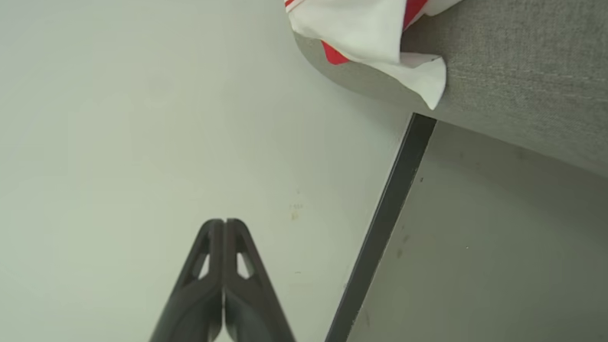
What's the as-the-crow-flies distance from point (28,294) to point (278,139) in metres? 0.503m
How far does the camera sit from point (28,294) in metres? 0.558m
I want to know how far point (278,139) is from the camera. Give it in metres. 0.608m
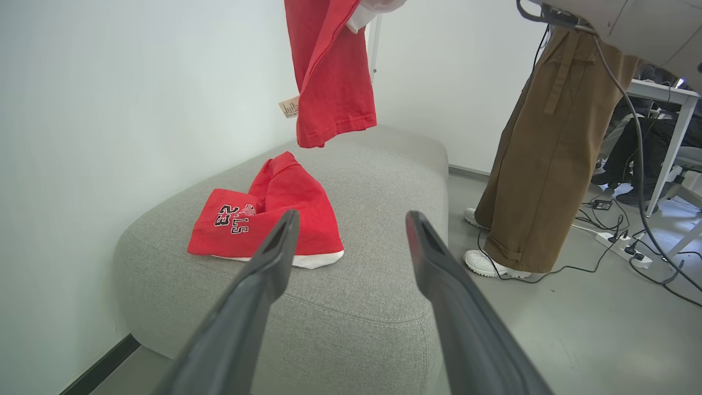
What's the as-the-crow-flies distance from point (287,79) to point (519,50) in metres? 1.273m
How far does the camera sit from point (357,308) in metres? 0.350m
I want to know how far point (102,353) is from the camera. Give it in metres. 0.485m
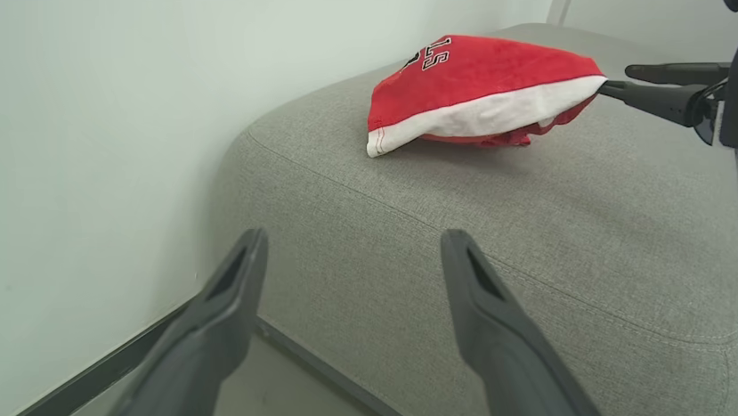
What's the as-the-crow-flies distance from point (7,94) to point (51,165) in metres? 0.071m
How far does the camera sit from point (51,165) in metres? 0.375m
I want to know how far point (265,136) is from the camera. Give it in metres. 0.468m
